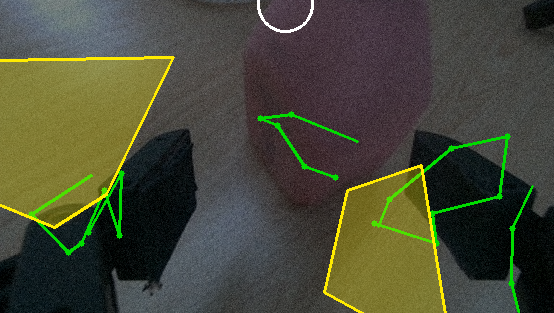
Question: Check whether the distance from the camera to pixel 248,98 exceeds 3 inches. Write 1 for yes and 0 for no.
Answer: 1

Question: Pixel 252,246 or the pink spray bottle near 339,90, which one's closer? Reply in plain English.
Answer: The pink spray bottle near 339,90 is closest.

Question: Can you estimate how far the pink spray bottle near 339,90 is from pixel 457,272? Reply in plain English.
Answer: Roughly 4.7 inches in a straight line.

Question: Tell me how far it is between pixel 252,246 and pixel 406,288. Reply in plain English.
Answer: Close to 3.1 inches.

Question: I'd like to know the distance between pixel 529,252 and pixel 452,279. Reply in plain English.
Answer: Just about 3.9 inches.

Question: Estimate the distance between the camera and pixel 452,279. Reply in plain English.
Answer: That's 6.1 inches.

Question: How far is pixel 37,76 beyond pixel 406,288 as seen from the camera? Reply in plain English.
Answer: Something like 2.3 inches.

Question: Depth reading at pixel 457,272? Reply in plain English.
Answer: I'd say 6.1 inches.

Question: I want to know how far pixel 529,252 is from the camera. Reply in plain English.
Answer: 2.7 inches, roughly.

